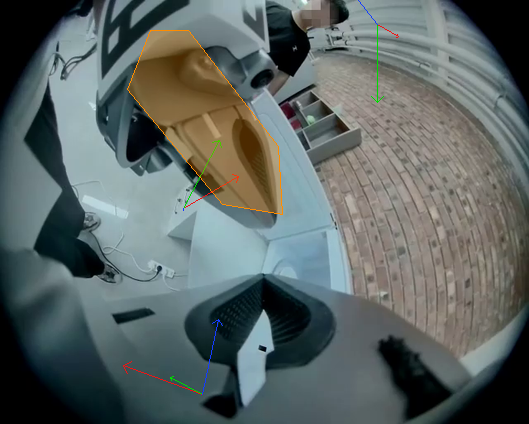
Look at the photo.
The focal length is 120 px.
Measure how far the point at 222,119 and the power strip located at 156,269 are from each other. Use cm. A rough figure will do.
roughly 94 centimeters
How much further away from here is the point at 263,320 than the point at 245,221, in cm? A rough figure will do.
roughly 15 centimeters
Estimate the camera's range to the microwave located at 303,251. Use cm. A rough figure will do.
roughly 46 centimeters
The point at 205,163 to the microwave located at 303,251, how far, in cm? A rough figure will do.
roughly 47 centimeters
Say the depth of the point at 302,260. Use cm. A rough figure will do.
roughly 51 centimeters
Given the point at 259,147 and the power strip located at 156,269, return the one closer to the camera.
the point at 259,147
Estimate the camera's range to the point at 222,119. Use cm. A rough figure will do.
roughly 7 centimeters
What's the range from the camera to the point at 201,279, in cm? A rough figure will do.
roughly 23 centimeters
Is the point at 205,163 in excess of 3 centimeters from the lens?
yes
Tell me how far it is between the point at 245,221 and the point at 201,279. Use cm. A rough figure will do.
roughly 22 centimeters
